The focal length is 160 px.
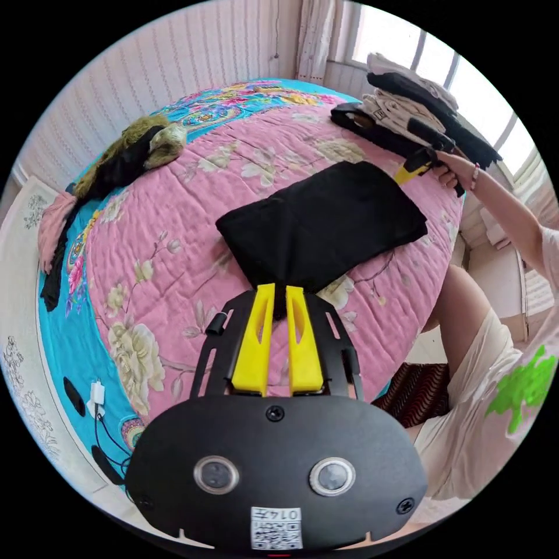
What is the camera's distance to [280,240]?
290mm

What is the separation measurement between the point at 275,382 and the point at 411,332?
302 millimetres

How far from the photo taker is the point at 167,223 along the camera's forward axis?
0.317 metres

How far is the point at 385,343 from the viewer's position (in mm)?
271

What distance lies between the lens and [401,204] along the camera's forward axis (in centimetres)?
33.4

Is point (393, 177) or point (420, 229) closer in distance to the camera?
point (420, 229)

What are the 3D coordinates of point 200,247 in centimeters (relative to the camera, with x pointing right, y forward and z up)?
(-16.6, 30.1, 7.6)

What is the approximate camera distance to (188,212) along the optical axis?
325 millimetres

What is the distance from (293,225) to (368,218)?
0.576ft

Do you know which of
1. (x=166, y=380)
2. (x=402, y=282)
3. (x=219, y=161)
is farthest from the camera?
(x=219, y=161)

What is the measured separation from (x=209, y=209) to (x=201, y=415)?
38.2cm

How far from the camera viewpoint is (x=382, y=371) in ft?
0.846

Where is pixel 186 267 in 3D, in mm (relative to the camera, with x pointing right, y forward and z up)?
(-189, 291, 34)

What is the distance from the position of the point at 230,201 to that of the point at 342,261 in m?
0.275

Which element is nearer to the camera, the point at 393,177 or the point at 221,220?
the point at 221,220

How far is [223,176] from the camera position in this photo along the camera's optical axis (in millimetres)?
360

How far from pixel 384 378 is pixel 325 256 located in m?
0.268

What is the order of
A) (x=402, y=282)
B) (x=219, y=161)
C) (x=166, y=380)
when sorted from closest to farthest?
(x=166, y=380)
(x=402, y=282)
(x=219, y=161)

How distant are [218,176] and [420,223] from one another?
21.64 inches

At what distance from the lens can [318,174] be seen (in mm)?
361

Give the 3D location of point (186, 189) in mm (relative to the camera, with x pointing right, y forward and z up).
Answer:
(-252, 346, 251)

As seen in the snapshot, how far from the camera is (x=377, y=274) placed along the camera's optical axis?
302 millimetres

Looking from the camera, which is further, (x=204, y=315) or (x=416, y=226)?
(x=416, y=226)
